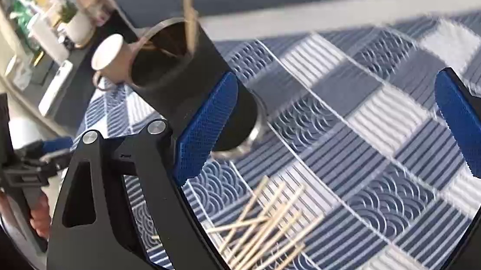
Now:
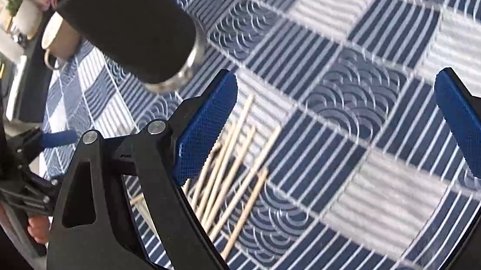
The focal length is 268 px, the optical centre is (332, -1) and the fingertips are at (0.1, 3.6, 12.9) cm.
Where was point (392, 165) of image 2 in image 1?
[404, 258]
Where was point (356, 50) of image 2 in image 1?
[399, 167]
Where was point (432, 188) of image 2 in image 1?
out of view
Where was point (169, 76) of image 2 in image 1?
[227, 148]
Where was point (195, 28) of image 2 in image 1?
[257, 108]
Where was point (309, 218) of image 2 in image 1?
out of view
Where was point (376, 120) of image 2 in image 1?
[401, 224]
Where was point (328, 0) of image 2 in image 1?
[384, 115]
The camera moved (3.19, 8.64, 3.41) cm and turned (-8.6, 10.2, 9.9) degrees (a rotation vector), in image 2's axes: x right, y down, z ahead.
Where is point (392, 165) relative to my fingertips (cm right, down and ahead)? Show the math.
In image 1: (404, 258)
Lens distortion: too large to triangulate
Depth ~ 17.7 cm
Right of the camera ~ 4.7 cm
Down from the camera ~ 13.0 cm
Offset = (right, down, depth) - fingertips = (4.7, 13.0, 17.7) - (0.1, 3.6, 12.9) = (4.6, 9.4, 4.8) cm
If I closed now, would that point be between the fingertips? no
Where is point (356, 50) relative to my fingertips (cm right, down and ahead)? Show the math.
In image 1: (399, 167)
Lens distortion: too large to triangulate
Depth ~ 24.9 cm
Right of the camera = (x - centre x) * depth / focal length = (356 - 332) * 24.9 / 268 = 2.2 cm
Down from the camera = (y - centre y) * depth / focal length = (50 - (-1)) * 24.9 / 268 = 4.7 cm
Offset = (right, down, depth) - fingertips = (2.2, 4.7, 24.9) - (0.1, 3.6, 12.9) = (2.1, 1.1, 12.0) cm
If I closed now, would that point be between the fingertips? no
